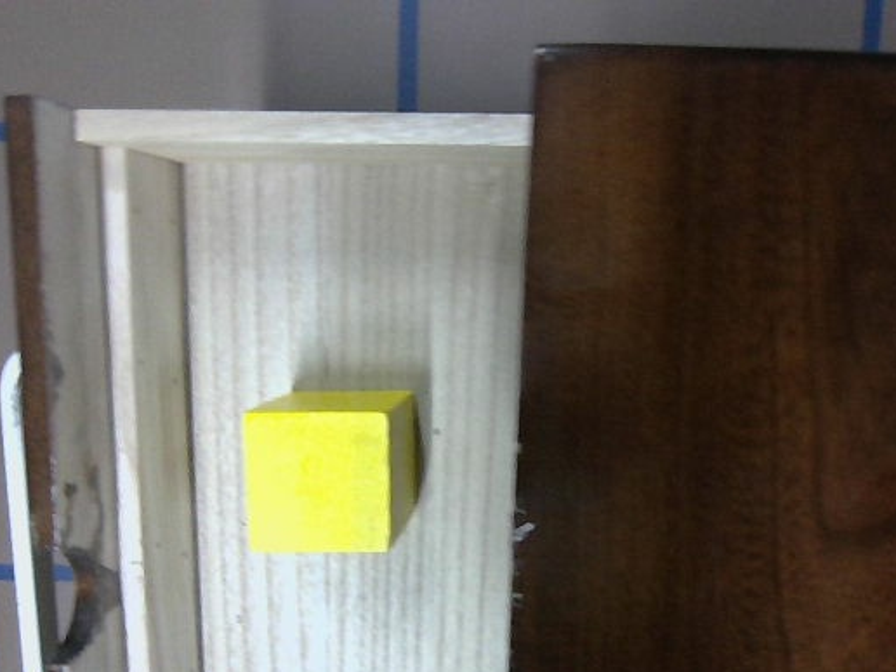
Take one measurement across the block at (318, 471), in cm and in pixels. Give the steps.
Actual size ≈ 6.6 cm
Endpoints: (245, 471), (415, 471)
Apparent size = 415 - 245 = 170 px
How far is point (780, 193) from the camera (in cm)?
22.5
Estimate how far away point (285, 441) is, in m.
0.276
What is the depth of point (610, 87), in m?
0.221
